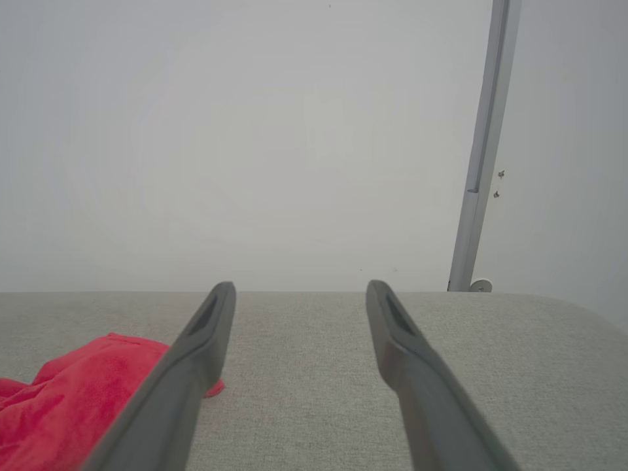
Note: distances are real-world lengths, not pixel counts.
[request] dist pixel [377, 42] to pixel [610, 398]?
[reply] They're about 50 cm apart.
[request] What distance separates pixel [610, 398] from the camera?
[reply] The camera is 30 cm from pixel [610, 398].
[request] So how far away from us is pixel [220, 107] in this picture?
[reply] Depth: 51 cm.
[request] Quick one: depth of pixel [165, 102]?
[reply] Maybe 51 cm.
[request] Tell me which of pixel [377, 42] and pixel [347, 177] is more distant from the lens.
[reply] Pixel [347, 177] is deeper.
